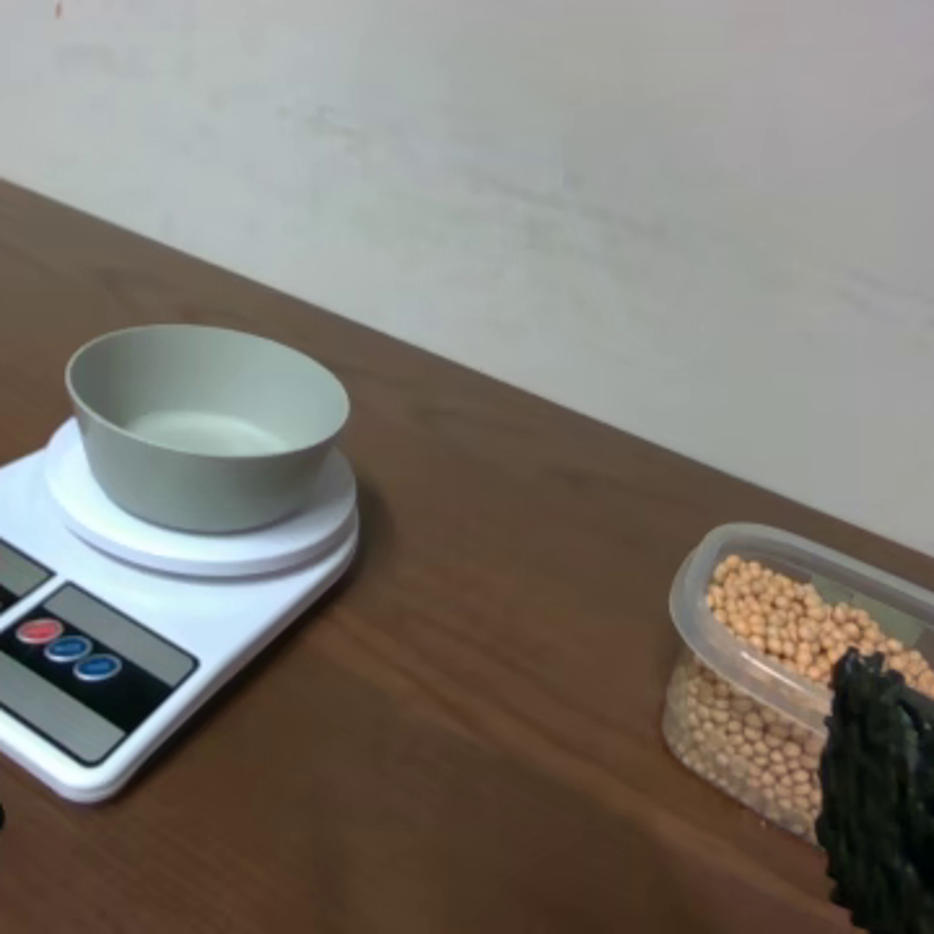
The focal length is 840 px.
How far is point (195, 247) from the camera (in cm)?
75.0
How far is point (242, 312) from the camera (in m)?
0.661
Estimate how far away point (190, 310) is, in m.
0.646
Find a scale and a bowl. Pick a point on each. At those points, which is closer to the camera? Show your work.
Scale: at (94, 613), depth ~ 32.1 cm
Bowl: at (208, 411), depth ~ 41.5 cm
Comparison: 32.1 < 41.5
Closer to the camera: scale
